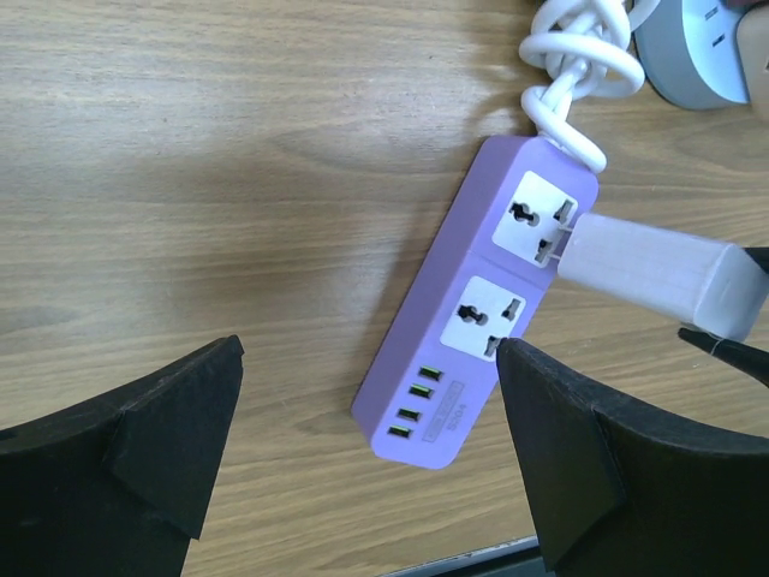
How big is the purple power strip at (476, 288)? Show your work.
Actual size ≈ 15.7 cm
Edge pixels: (386, 458), (552, 146)
Size in pixels = √((552 − 386)² + (458 − 146)²) = 353 px
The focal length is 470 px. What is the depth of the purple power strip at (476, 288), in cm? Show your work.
Depth = focal length × actual size ÷ size in pixels = 470 × 15.7 ÷ 353 = 20.9 cm
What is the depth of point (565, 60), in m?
0.200
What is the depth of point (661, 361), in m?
0.305
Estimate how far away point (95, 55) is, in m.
0.168
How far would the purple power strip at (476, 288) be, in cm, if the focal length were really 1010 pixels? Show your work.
Depth = focal length × actual size ÷ size in pixels = 1010 × 15.7 ÷ 353 = 44.9 cm
